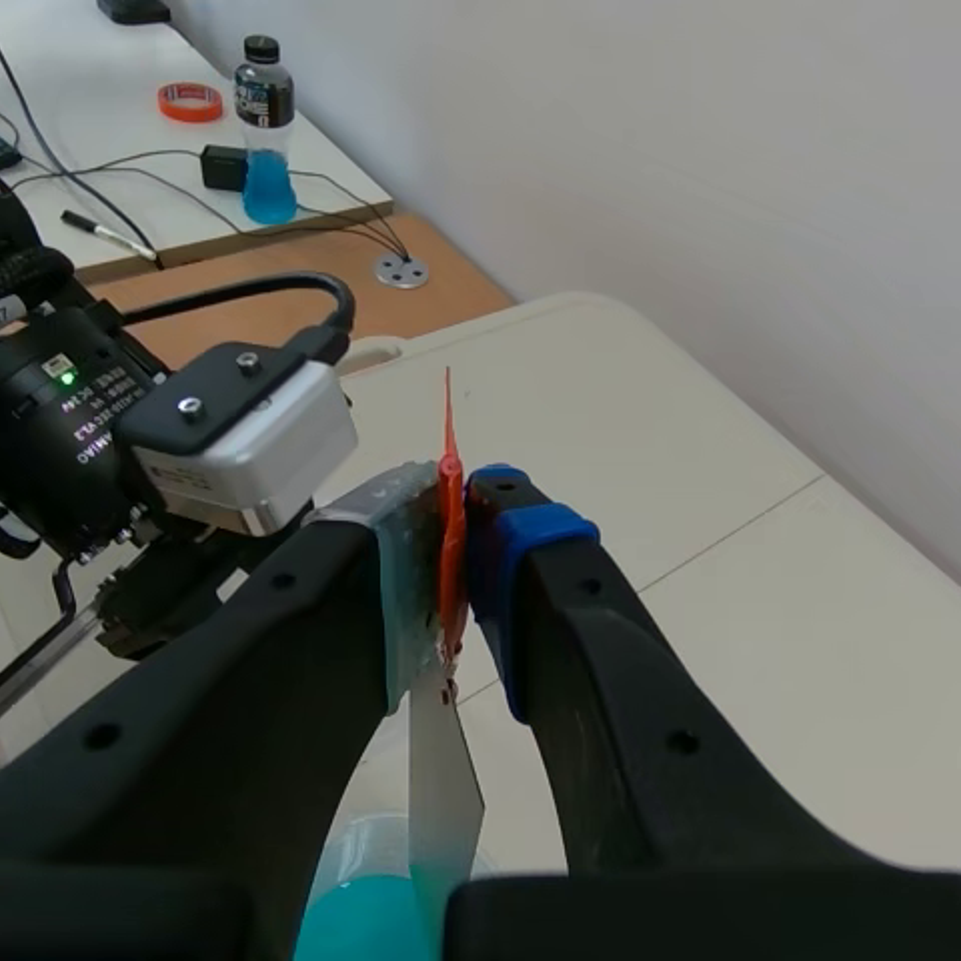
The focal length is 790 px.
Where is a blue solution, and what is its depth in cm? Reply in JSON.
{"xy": [269, 189], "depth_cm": 105.5}
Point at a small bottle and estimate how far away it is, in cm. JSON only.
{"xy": [265, 85], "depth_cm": 93.0}
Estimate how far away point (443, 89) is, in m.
1.011
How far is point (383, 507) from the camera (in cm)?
10.7
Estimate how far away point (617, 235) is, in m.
0.879
